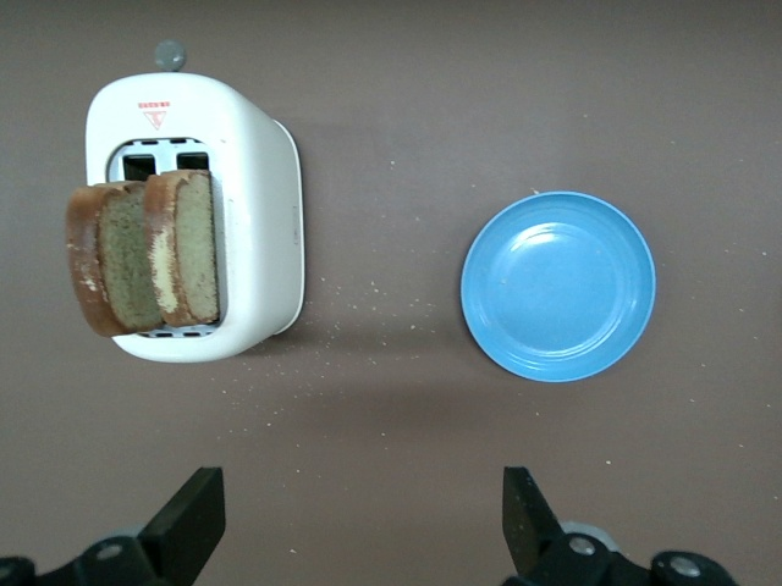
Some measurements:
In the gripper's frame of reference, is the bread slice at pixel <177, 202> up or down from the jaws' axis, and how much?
Up 11.0 cm
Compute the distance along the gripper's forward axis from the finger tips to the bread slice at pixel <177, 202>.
About 13.5 cm
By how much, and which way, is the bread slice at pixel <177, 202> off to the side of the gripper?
Left 12.3 cm
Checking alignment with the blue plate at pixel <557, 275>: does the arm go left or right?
Right
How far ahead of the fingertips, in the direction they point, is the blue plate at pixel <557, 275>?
About 34.5 cm
